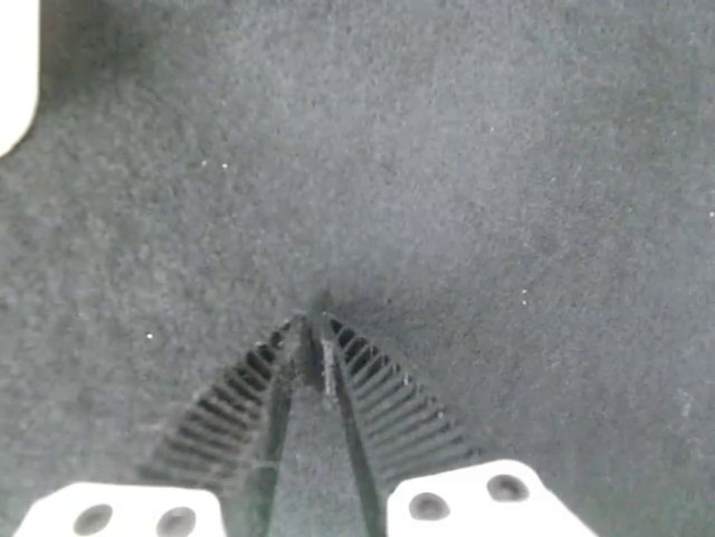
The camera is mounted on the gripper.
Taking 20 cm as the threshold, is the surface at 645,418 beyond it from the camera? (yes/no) No
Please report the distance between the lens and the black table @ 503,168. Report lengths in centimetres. 12.5
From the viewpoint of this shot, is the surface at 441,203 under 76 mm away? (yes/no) No
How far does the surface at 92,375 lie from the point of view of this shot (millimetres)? 121
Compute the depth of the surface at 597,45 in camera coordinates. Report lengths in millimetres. 124
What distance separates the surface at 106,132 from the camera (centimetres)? 11.6
